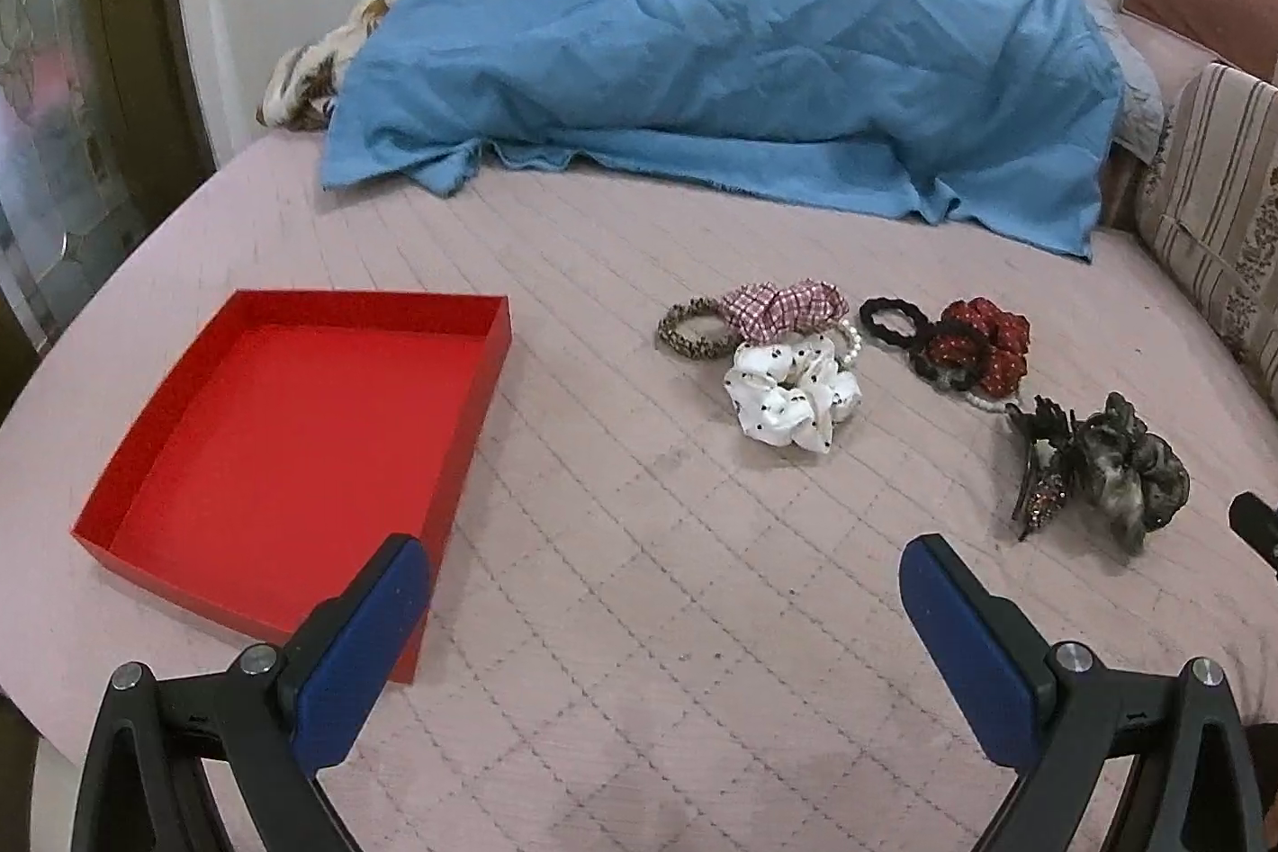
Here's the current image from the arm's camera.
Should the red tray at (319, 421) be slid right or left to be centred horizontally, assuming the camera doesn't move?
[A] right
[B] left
[A] right
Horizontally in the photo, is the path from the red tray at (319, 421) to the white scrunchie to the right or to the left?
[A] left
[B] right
[B] right
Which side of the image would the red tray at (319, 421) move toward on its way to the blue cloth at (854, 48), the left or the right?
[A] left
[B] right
[B] right
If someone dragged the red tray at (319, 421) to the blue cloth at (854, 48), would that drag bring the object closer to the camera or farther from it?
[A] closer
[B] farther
[B] farther
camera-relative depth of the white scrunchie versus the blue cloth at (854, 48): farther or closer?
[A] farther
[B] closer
[B] closer
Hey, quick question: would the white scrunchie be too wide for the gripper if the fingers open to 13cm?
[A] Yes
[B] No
[B] No
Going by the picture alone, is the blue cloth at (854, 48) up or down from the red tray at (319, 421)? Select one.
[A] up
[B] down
[A] up
